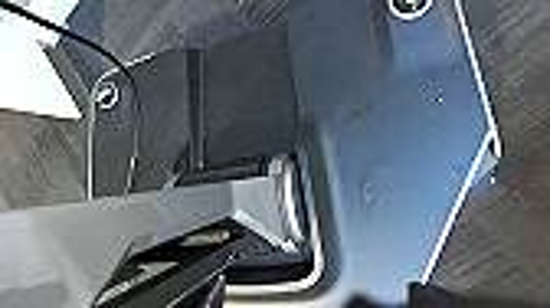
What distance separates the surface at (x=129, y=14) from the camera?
914 mm.

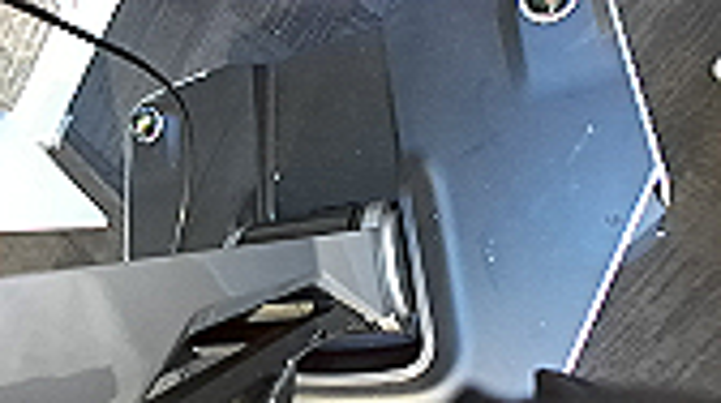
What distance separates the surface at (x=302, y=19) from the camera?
810 mm.

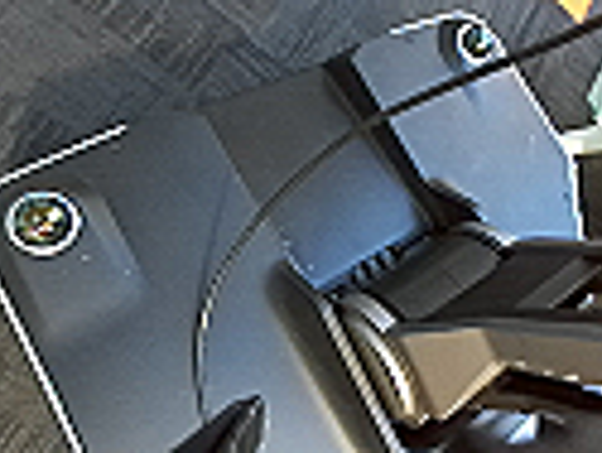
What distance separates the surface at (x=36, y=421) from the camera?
607 mm.

